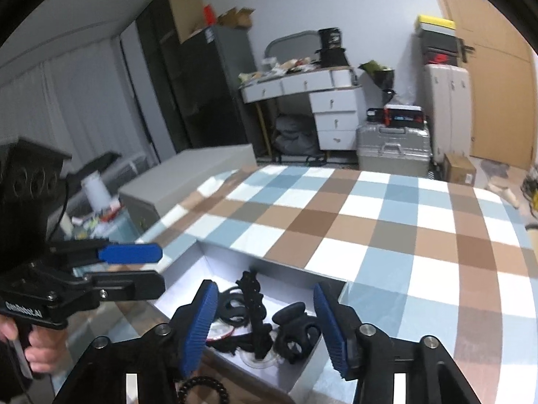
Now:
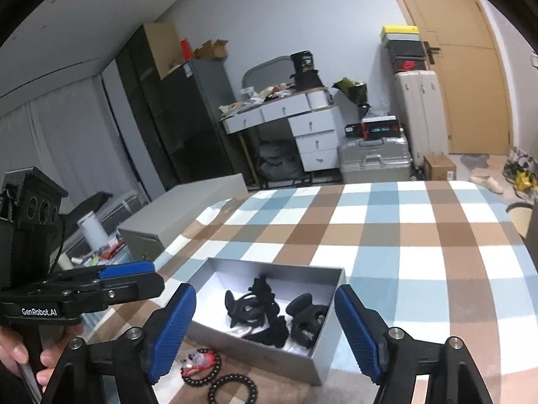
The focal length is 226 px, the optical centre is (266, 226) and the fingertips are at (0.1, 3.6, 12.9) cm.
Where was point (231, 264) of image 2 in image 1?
[220, 251]
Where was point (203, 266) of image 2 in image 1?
[192, 247]
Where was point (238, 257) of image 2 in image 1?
[234, 238]
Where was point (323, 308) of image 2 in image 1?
[316, 321]
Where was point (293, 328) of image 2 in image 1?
[277, 339]
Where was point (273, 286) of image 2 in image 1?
[263, 285]
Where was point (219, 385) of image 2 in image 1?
[190, 386]
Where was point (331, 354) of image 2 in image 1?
[317, 375]
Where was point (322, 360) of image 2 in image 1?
[306, 379]
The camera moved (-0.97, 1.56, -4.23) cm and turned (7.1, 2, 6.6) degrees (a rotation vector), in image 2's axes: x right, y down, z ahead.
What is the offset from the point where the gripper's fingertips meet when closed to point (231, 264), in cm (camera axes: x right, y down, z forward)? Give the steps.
Same point in image 1: (220, 251)
Lens distortion: small
With the camera's turn undone = (220, 251) rotated by (-7.1, -2, -6.6) degrees = (215, 286)
Disparity in y = 286 - 264 = 22 px
Pixels from centre = 286 - 226 = 60 px
Depth = (focal length * move down - pixels from centre * move ahead) / disparity = (226 * 1.56 - 60 * (-4.23)) / 22 = (352.56 - (-253.8)) / 22 = 606.36 / 22 = 27.6 cm
Right of the camera = (x - centre x) * depth / focal length = (231 - 266) * 27.6 / 226 = -4.3 cm
Down from the camera = (y - centre y) * depth / focal length = (264 - 226) * 27.6 / 226 = 4.6 cm
Offset = (right, down, depth) - fingertips = (-4.3, 4.6, 27.6) - (0.1, 3.6, 12.9) = (-4.4, 1.0, 14.7) cm
Between the fingers? no
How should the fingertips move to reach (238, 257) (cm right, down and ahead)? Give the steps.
Same point in image 1: (234, 238)
Lens distortion: small
With the camera's turn undone = (234, 238) rotated by (-7.1, -2, -6.6) degrees = (229, 271)
Disparity in y = 271 - 257 = 14 px
Pixels from centre = 271 - 226 = 45 px
Depth = (focal length * move down - pixels from centre * move ahead) / disparity = (226 * 1.56 - 45 * (-4.23)) / 14 = (352.56 - (-190.35)) / 14 = 542.91 / 14 = 38.8 cm
Right of the camera = (x - centre x) * depth / focal length = (238 - 266) * 38.8 / 226 = -4.8 cm
Down from the camera = (y - centre y) * depth / focal length = (257 - 226) * 38.8 / 226 = 5.3 cm
Offset = (right, down, depth) - fingertips = (-4.8, 5.3, 38.8) - (0.1, 3.6, 12.9) = (-4.9, 1.7, 25.9) cm
Between the fingers? no
